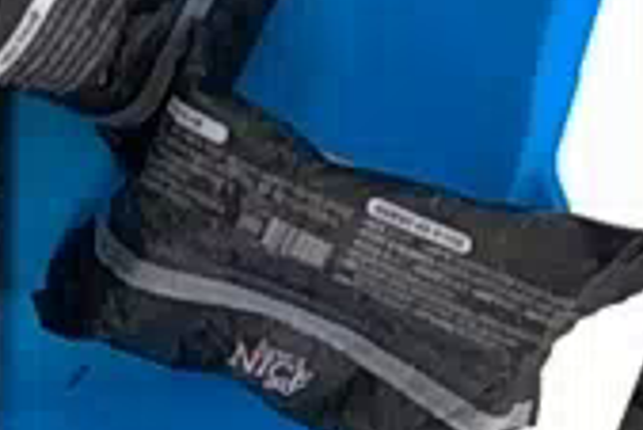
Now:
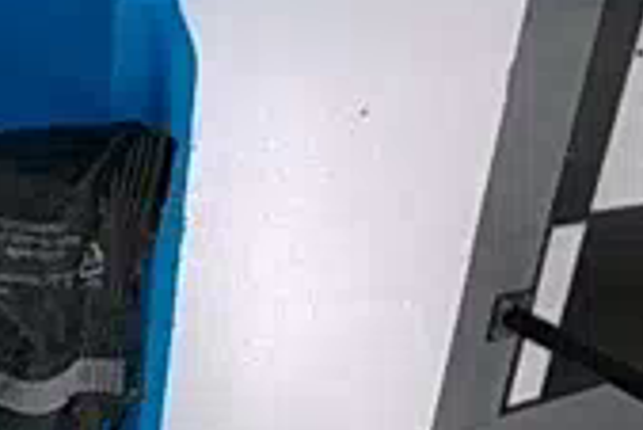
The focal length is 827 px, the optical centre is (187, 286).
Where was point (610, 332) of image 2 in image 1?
out of view
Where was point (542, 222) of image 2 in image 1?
hidden
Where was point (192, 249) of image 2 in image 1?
hidden
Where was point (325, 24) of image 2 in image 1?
[580, 144]
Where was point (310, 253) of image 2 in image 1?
hidden
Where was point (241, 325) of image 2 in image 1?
hidden
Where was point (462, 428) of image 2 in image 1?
out of view
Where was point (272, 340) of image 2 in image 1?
hidden
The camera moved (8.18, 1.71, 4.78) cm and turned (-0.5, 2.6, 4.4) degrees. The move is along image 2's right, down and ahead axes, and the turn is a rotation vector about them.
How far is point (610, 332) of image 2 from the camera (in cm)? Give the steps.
Same point in image 1: out of view, so can't triangulate
Depth by eye ≈ 186.8 cm
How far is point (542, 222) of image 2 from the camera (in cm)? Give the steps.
Same point in image 1: hidden, so can't triangulate
Depth by eye ≈ 158.7 cm
